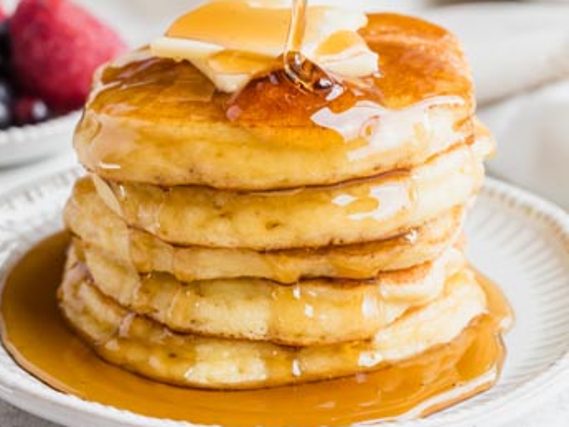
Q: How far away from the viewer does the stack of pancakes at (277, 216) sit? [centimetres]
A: Roughly 49.4cm.
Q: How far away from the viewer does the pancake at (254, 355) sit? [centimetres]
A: Roughly 50.1cm.
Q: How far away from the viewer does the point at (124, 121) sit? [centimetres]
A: Roughly 50.3cm.
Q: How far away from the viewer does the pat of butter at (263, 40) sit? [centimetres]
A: Roughly 51.8cm.
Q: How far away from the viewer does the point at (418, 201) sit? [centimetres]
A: Roughly 50.1cm.
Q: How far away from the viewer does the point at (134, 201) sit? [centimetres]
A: Roughly 50.4cm.
